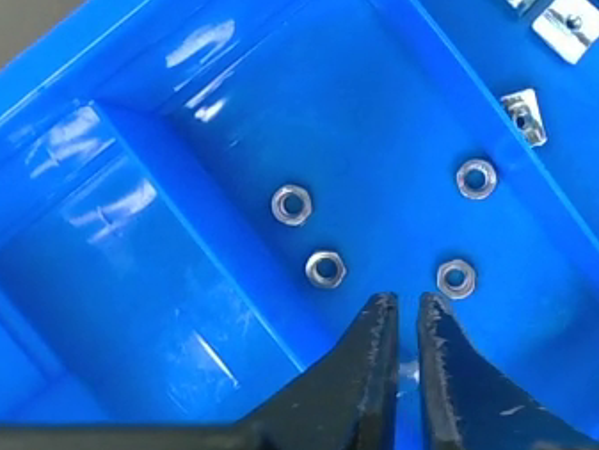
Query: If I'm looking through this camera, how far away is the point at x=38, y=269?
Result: around 25.5 centimetres
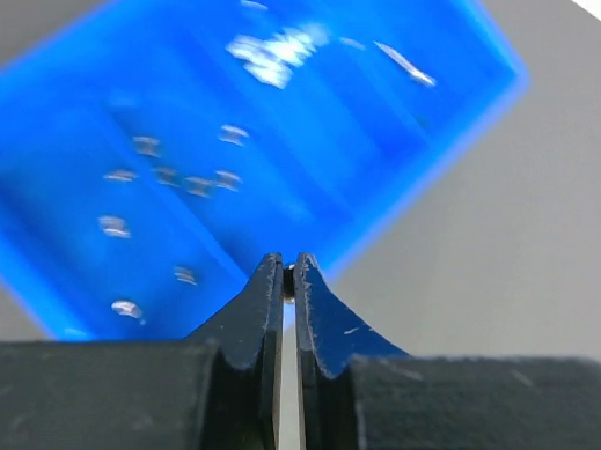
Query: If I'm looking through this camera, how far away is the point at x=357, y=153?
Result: around 37.4 centimetres
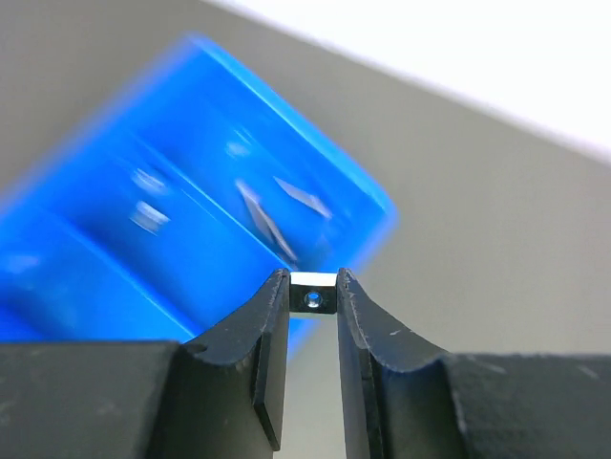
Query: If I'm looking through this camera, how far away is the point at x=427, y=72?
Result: around 41.7 centimetres
